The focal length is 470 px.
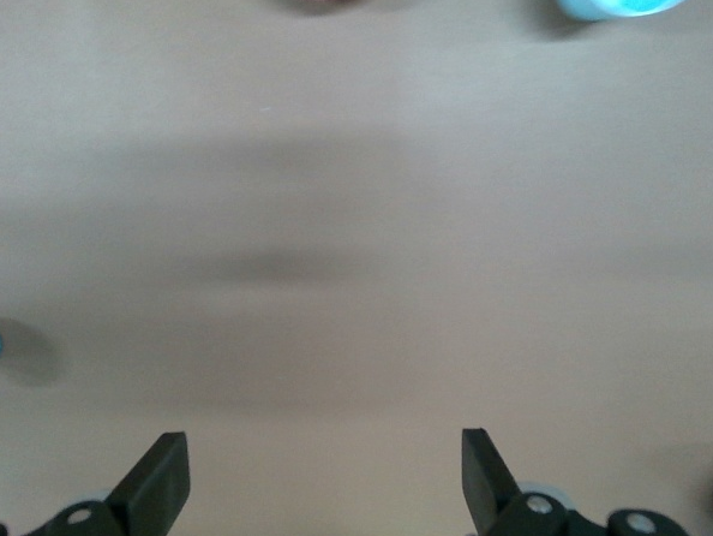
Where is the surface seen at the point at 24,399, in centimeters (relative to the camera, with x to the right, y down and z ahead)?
(-39.5, 15.6, 54.9)

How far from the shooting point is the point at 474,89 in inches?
15.67

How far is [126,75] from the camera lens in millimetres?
420

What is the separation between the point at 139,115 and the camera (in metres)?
0.43

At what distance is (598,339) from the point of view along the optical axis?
461 millimetres

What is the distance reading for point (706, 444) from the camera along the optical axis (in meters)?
0.49

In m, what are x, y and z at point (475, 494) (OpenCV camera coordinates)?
(0.034, 0.064, 0.131)

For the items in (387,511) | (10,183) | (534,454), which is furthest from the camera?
(387,511)

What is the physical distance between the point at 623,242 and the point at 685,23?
0.18m

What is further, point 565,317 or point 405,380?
point 405,380

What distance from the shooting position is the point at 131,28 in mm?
406

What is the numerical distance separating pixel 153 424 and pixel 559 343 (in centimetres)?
46.6

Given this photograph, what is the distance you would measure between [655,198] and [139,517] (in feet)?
1.50

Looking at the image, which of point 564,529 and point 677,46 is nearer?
point 564,529

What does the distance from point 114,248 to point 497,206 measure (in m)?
0.38

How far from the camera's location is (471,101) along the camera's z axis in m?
0.40

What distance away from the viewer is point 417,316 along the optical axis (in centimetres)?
47.1

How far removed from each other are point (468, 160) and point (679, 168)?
0.604ft

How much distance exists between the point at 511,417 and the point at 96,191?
48.8 cm

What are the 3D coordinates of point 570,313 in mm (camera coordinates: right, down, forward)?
(211, 44, 455)

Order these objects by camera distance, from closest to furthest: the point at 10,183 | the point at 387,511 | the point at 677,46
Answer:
1. the point at 677,46
2. the point at 10,183
3. the point at 387,511

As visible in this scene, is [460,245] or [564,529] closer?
[564,529]

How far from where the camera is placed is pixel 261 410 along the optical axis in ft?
1.72
